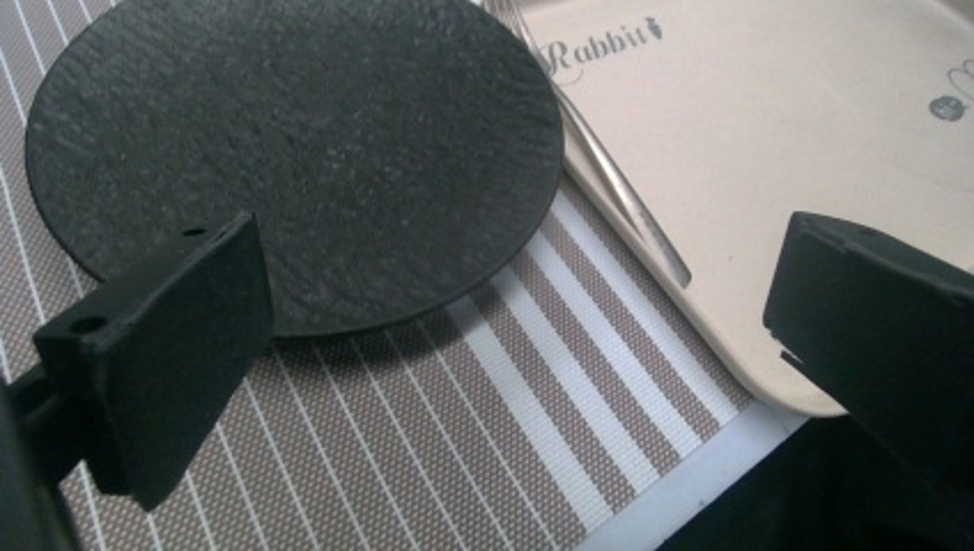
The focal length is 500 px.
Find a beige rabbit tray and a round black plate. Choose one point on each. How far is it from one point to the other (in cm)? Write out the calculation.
Beige rabbit tray: pixel (768, 109), depth ≈ 28.3 cm
Round black plate: pixel (350, 118), depth ≈ 22.3 cm
Difference across the image ≈ 22.3 cm
Depth difference = 28.3 - 22.3 = 6.0 cm
Distance = sqrt(difference across the image^2 + depth difference^2) = sqrt(22.3^2 + 6.0^2) = 23.1 cm
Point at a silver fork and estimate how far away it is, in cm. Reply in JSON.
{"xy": [653, 242], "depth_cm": 22.2}
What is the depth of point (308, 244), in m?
0.19
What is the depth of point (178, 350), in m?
0.06
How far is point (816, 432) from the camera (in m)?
0.20
